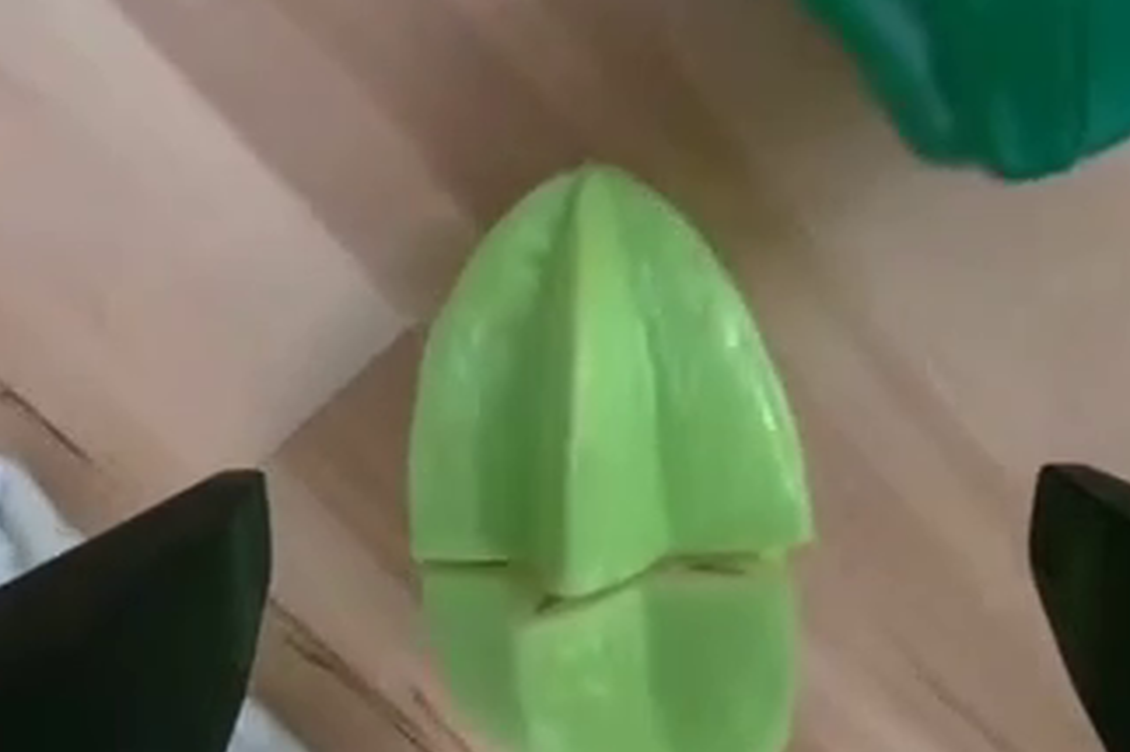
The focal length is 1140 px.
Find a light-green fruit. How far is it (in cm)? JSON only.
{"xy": [606, 494], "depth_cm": 12.7}
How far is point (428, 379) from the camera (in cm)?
14.0
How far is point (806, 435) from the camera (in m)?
0.17
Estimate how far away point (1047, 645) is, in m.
0.17
